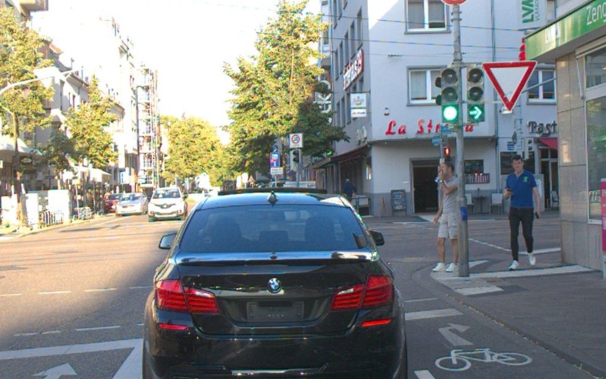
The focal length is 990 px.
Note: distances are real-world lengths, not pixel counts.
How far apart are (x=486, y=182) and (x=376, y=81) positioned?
6609mm

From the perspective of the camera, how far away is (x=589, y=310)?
10.6 meters

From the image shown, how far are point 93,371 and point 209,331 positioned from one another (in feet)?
8.70

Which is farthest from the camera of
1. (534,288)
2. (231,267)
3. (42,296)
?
(42,296)

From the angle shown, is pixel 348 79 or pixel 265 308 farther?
pixel 348 79

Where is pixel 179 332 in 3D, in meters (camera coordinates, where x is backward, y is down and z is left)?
(-6.08, 0.84, 0.77)

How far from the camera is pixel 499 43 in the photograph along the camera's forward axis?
45022 mm

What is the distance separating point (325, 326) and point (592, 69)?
1046cm

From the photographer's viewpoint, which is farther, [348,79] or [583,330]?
[348,79]

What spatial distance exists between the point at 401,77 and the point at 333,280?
39022 millimetres

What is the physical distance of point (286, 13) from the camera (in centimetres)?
4731

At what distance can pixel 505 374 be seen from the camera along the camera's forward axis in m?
7.82

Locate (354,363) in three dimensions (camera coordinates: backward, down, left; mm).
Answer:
(-6087, 1023, -314)

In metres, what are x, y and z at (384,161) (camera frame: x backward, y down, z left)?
(-44.49, -1.18, -3.64)

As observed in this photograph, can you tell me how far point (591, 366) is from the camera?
782 centimetres

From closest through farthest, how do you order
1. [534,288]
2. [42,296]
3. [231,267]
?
[231,267], [534,288], [42,296]

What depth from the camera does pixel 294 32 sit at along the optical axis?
48.3 meters

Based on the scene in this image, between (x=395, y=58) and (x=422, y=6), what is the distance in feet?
8.91

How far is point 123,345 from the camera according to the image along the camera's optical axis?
31.9ft

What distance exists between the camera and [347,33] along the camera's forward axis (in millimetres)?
53628

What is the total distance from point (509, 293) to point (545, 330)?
10.9 feet

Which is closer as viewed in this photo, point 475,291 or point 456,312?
point 456,312

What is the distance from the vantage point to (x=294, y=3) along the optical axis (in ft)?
157
